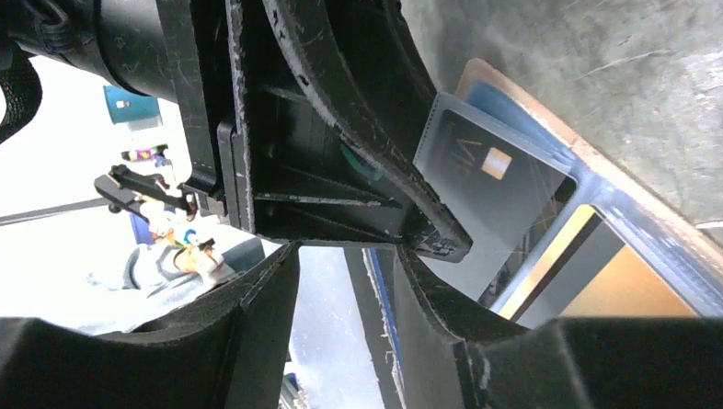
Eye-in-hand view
I'm trying to tell which is farther from the camera, the point at [212, 387] or the point at [508, 167]. the point at [508, 167]
The point at [594, 146] to the point at [414, 116], how far? 6.3 cm
In this image, is the point at [414, 116] over 8 cm away from the camera? yes
please estimate depth for the point at [116, 128] 244.4 cm
Could you estimate how far the point at [109, 129] is from the camera? 243.3 cm
camera to the point at [154, 26] distance pls 11.6 cm
